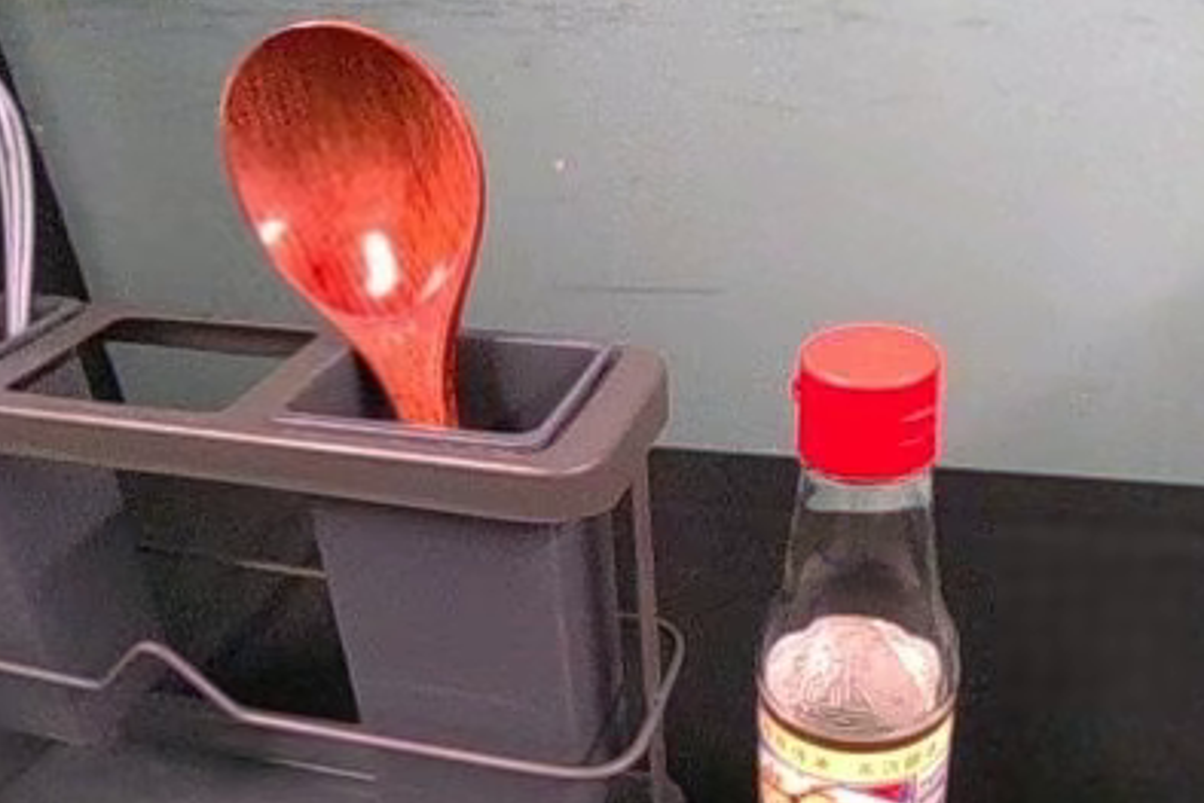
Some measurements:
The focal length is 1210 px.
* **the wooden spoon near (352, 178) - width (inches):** 2.9
